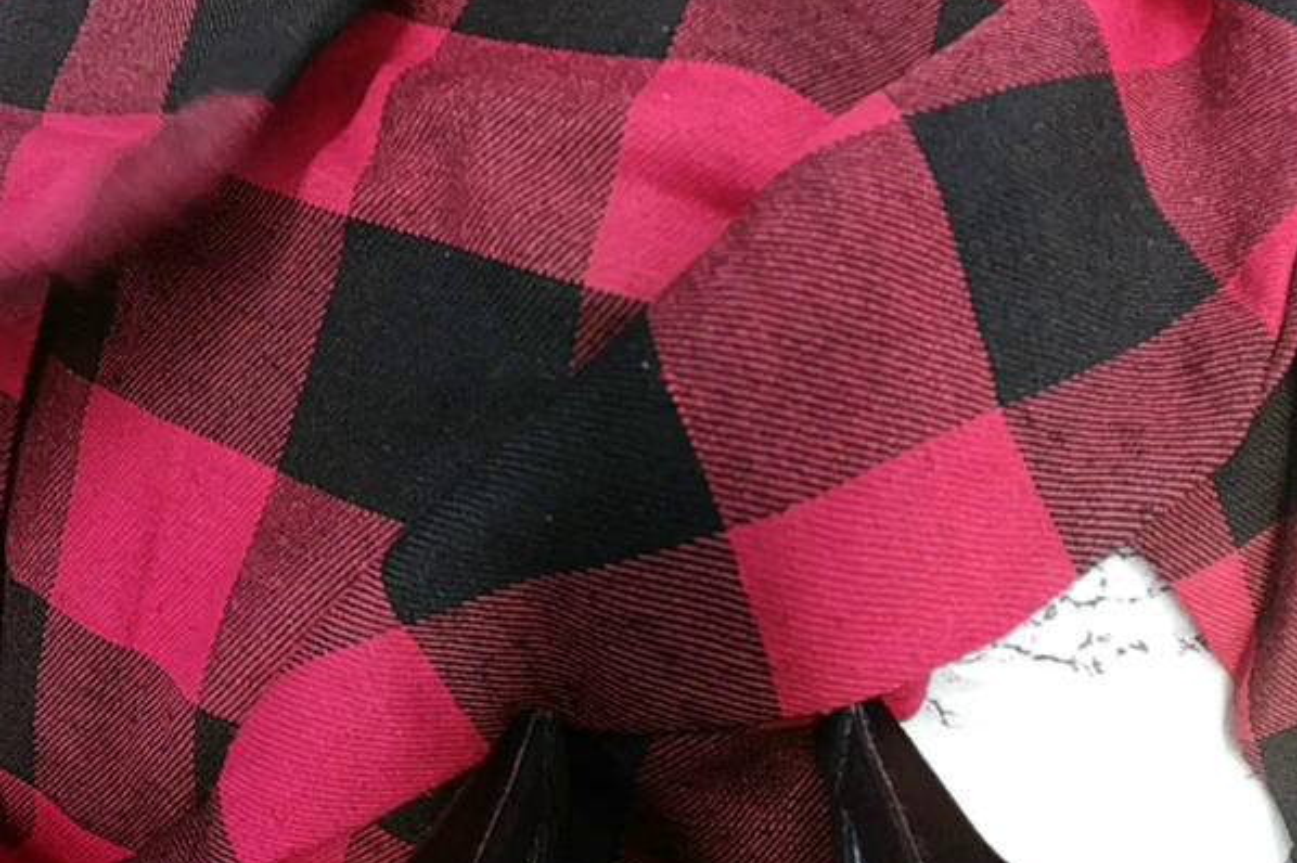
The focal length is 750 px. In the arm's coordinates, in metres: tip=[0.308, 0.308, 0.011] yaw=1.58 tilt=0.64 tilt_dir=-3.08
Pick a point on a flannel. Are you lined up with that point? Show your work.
Flannel: at (417, 287)
Where the gripper would land if lowered straight down: (684, 745)
Gap right in the picture ≈ -0.037 m
Gap up in the picture ≈ 0.064 m
Picture right, in the arm's axes = (cos(yaw), sin(yaw)) = (cos(1.58), sin(1.58)) = (-0.009, 1.000)
Picture up, in the arm's axes = (-sin(yaw), cos(yaw)) = (-1.000, -0.009)
Move = gap right * picture right + gap up * picture up = -0.037 * (-0.009, 1.000) + 0.064 * (-1.000, -0.009) = (-0.064, -0.038) m
Target = tip + move = (0.308, 0.308) + (-0.064, -0.038) = (0.244, 0.270) m
Length of the move = sqrt((-0.064)^2 + (-0.038)^2) = 0.074 m
Lined up (within 0.02 m)? 0.074 >= 0.02, so no
